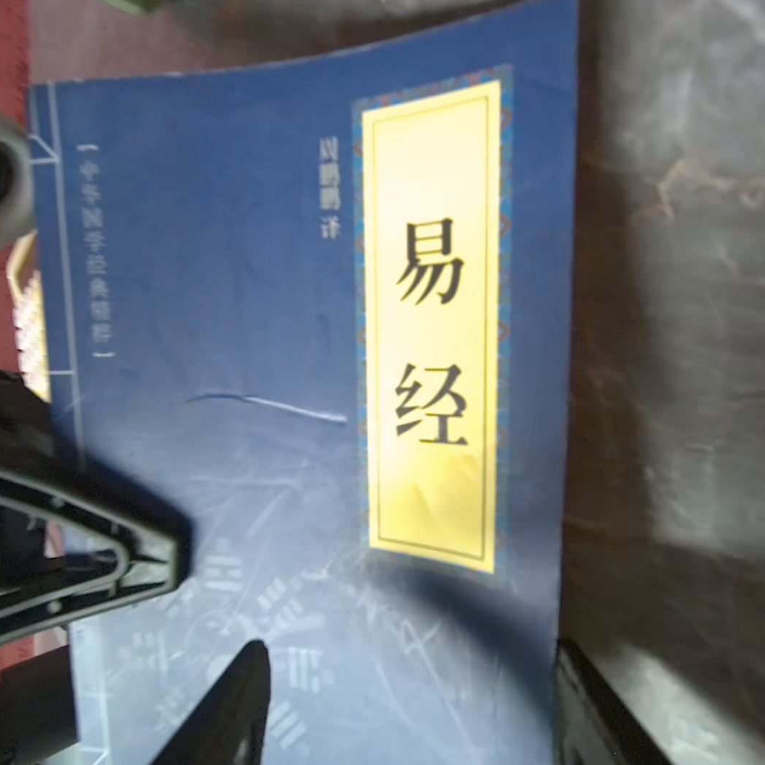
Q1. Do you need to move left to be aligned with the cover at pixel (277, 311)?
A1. yes

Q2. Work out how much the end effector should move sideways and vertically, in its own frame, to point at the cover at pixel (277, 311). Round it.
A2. left: 1 in, then up: 2 in

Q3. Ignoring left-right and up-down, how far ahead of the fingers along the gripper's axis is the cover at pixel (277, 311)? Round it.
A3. 2 in

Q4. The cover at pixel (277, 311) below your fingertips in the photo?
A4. no

